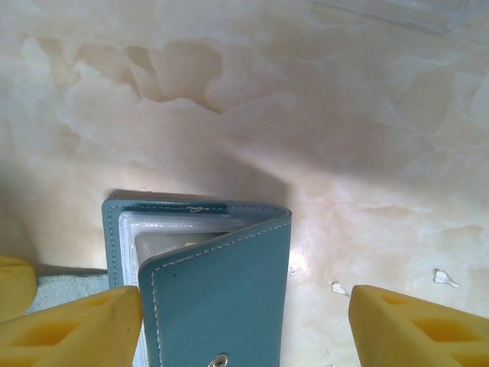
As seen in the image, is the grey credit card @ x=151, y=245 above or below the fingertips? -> above
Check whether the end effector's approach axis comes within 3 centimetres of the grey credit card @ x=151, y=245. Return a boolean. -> false
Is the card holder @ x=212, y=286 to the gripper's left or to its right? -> left
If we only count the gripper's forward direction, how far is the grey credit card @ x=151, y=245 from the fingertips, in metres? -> 0.041
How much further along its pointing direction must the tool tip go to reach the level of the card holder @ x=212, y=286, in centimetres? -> 0.6
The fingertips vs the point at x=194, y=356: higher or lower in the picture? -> higher
